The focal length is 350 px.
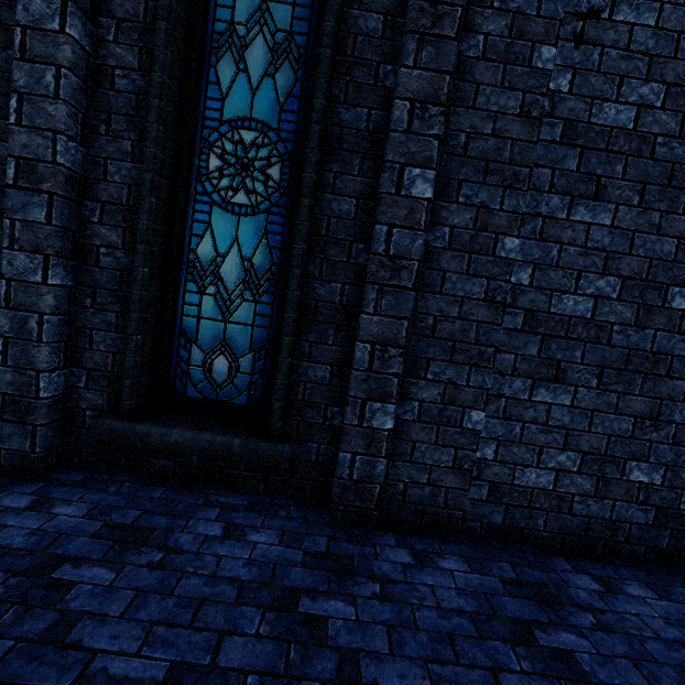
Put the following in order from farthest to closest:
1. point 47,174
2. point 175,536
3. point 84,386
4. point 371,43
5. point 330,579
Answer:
point 84,386, point 371,43, point 47,174, point 175,536, point 330,579

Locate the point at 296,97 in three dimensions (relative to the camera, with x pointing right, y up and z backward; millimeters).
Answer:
(-423, 2259, -3276)

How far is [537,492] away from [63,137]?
5005mm

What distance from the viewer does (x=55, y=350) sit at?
3056 mm

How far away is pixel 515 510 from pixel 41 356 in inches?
171

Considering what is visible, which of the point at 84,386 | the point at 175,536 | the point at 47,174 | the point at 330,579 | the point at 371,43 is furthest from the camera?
the point at 84,386

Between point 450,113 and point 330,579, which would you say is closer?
point 330,579

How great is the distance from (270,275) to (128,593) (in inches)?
102

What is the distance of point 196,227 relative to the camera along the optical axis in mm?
3372

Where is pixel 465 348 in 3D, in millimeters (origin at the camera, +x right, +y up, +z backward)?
(1058, -55, -3042)

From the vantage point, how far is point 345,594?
90.6 inches

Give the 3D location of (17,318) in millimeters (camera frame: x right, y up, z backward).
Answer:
(-2715, 195, -2933)

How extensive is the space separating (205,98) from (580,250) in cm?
360

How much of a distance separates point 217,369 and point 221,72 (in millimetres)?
2760

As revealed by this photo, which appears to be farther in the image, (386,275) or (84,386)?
(84,386)

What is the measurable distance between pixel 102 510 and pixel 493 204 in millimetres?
3999

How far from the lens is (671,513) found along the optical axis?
3185 millimetres

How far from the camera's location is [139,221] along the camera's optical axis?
302cm

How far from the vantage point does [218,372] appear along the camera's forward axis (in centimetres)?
350

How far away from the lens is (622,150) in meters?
2.91

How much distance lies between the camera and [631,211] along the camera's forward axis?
295 cm

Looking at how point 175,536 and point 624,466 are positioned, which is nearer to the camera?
point 175,536

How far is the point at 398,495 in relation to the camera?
3.16m
